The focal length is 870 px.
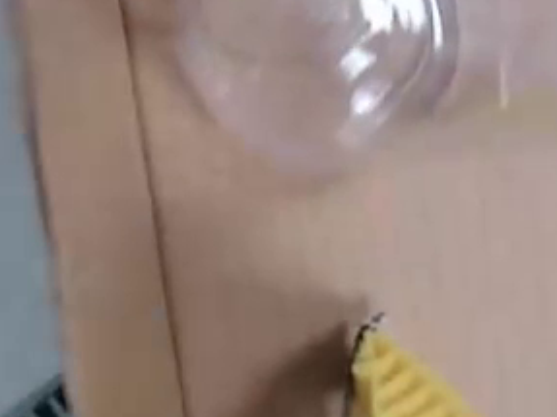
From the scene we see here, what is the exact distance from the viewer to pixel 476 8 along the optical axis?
150 millimetres

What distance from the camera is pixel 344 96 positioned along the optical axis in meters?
0.150

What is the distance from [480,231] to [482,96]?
0.075ft

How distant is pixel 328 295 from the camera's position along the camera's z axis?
0.476ft

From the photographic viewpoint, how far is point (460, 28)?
0.491ft

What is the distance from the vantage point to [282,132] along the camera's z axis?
146 mm

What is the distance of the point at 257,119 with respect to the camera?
0.145 metres

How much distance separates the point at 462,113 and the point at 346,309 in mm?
39

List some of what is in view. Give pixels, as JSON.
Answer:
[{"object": "rounded clear bottle", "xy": [321, 16]}]

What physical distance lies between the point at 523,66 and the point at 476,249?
32 millimetres

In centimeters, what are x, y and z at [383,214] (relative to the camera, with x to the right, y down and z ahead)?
(1.8, 0.1, 15.2)

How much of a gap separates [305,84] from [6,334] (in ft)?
0.228

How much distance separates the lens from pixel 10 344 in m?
0.155

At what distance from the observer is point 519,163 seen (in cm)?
15.2

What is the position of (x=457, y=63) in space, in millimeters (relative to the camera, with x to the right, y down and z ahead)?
(30, -24, 150)
